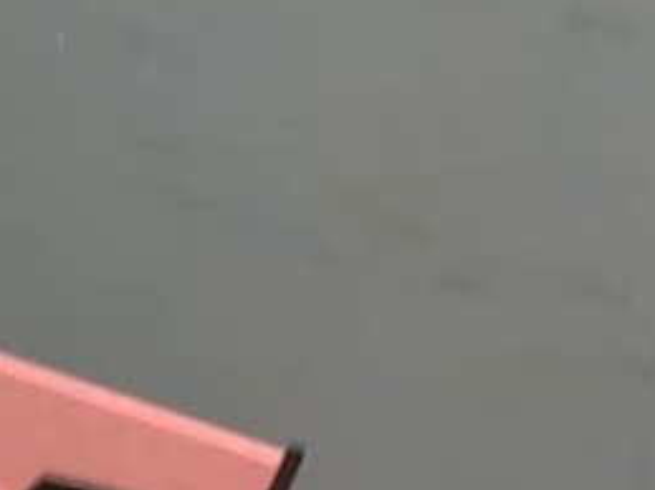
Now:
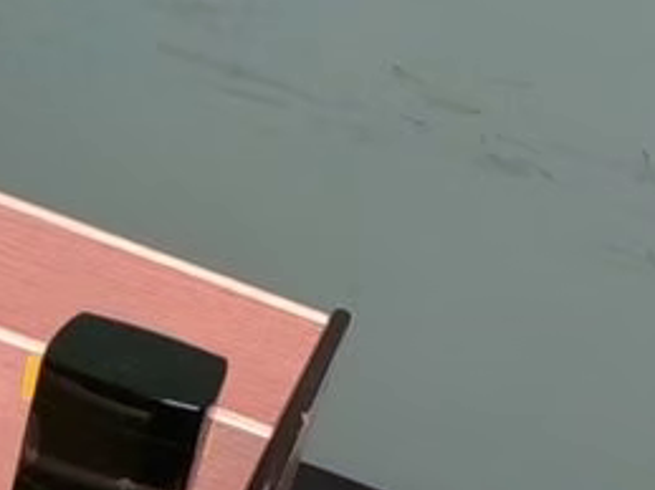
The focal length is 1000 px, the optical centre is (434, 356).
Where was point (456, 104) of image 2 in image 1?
[407, 231]
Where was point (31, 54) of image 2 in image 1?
[4, 193]
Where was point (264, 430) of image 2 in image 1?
out of view
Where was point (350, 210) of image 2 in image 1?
[310, 331]
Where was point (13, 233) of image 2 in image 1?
out of view
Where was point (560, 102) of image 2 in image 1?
[504, 226]
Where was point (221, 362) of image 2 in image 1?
out of view
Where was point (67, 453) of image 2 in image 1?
out of view
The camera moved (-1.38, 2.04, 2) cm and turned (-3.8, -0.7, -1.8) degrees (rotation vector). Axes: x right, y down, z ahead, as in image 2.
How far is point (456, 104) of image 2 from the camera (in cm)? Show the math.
Match in image 1: (407, 231)
Lens distortion: small
With the camera's turn undone = (407, 231) rotated by (3.8, 0.7, 1.8) degrees = (424, 162)
Shift in y = 162 − 104 = 58 px
Pixels from centre = 162 − 356 = -194 px
Depth = (focal length × move down − pixels from centre × move ahead) / shift = (1000 × 2.04 − (-194) × 2) / 58 = (2040 − (-388)) / 58 = 2428 / 58 = 41.9 cm
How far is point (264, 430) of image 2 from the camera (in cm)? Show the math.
Match in image 1: out of view, so can't triangulate
Depth ≈ 24.9 cm
